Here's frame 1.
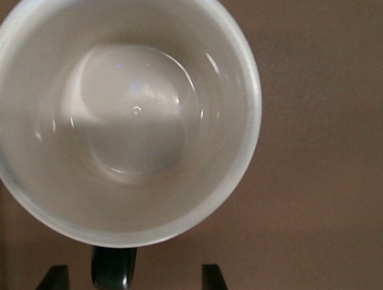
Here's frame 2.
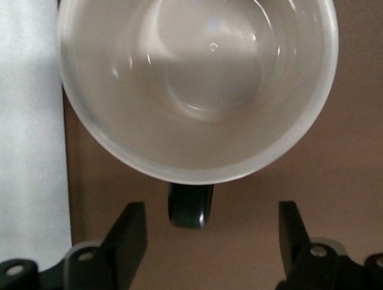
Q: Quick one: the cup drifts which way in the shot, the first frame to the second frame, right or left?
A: right
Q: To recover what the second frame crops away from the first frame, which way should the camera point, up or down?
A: up
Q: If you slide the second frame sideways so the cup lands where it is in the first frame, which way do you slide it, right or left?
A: left
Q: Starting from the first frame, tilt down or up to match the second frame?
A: down
